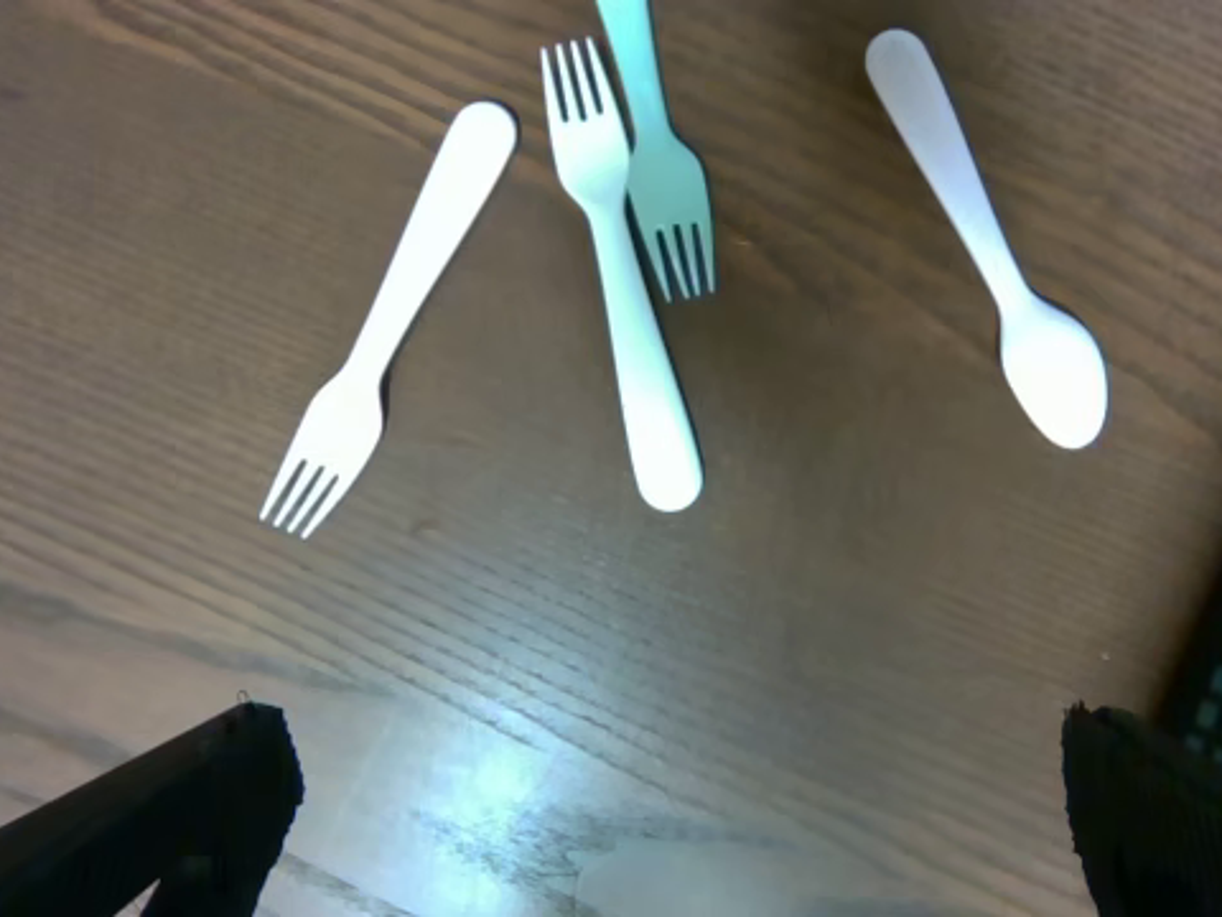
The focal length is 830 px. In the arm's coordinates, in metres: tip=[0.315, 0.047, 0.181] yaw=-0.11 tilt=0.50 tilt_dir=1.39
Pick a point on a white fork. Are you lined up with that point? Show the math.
White fork: at (334, 444)
Where the gripper would land: (644, 578)
Offset right in the picture ~ -0.108 m
Offset up in the picture ~ 0.045 m
Picture right, in the arm's axes = (cos(yaw), sin(yaw)) = (cos(-0.11), sin(-0.11)) = (0.994, -0.110)
Picture up, in the arm's axes = (-sin(yaw), cos(yaw)) = (0.110, 0.994)
Move = offset right * picture right + offset up * picture up = -0.108 * (0.994, -0.110) + 0.045 * (0.110, 0.994) = (-0.102, 0.057) m
Goal = tip + move = (0.315, 0.047) + (-0.102, 0.057) = (0.213, 0.104) m
Distance to move = sqrt((-0.102)**2 + 0.057**2) = 0.117 m
Lined up (within 0.02 m)? 0.117 >= 0.02, so no
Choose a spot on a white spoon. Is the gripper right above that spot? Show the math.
White spoon: at (1052, 360)
Where the gripper would land: (644, 578)
Offset right in the picture ~ 0.140 m
Offset up in the picture ~ 0.078 m
Picture right, in the arm's axes = (cos(yaw), sin(yaw)) = (cos(-0.11), sin(-0.11)) = (0.994, -0.110)
Picture up, in the arm's axes = (-sin(yaw), cos(yaw)) = (0.110, 0.994)
Move = offset right * picture right + offset up * picture up = 0.140 * (0.994, -0.110) + 0.078 * (0.110, 0.994) = (0.148, 0.062) m
Goal = tip + move = (0.315, 0.047) + (0.148, 0.062) = (0.463, 0.109) m
Distance to move = sqrt(0.148**2 + 0.062**2) = 0.160 m
Lined up (within 0.02 m)? 0.160 >= 0.02, so no
